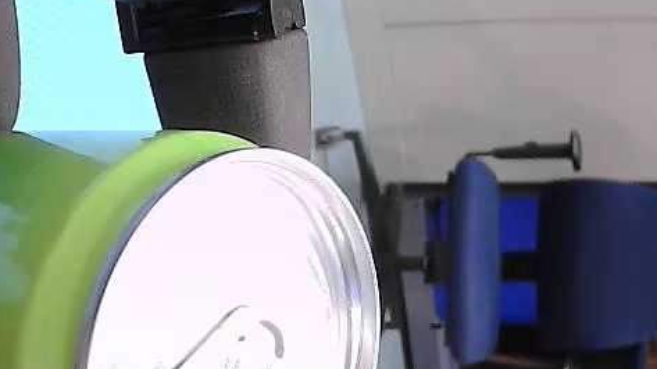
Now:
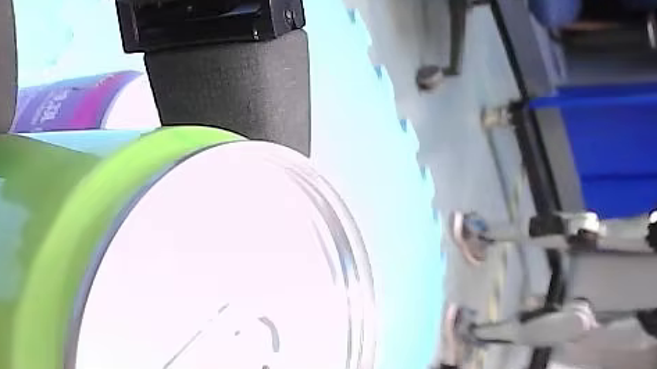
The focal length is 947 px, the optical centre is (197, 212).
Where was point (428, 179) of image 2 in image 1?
out of view
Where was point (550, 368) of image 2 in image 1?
out of view
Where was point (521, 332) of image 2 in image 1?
out of view
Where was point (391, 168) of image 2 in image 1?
out of view
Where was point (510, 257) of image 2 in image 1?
out of view
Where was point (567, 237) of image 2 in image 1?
out of view
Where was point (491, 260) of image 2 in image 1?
out of view
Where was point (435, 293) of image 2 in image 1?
out of view
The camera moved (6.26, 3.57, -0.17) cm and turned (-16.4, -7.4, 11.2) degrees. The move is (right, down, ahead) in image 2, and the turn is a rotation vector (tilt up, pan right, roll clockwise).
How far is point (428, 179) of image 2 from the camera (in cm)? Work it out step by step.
In image 1: out of view, so can't triangulate
Estimated depth ≈ 76.8 cm
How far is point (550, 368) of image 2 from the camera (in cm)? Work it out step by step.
In image 1: out of view, so can't triangulate
Estimated depth ≈ 265.2 cm
